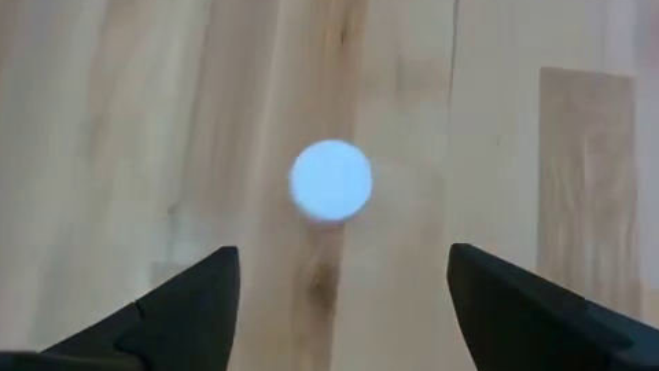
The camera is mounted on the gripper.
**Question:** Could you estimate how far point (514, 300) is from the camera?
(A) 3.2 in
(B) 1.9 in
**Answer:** A

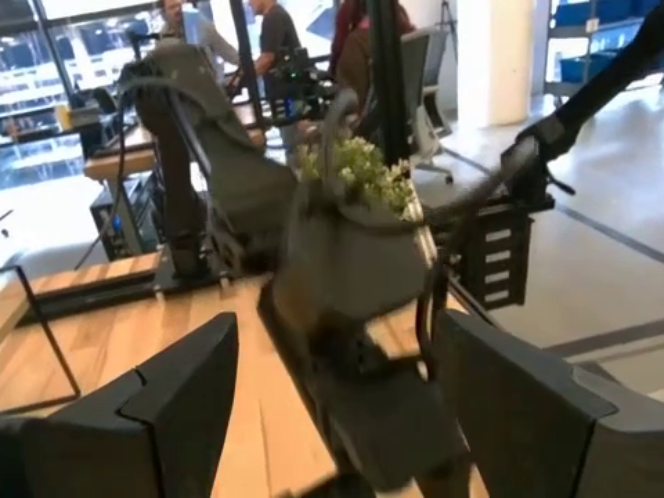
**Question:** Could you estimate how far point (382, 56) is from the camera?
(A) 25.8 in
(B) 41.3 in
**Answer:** A

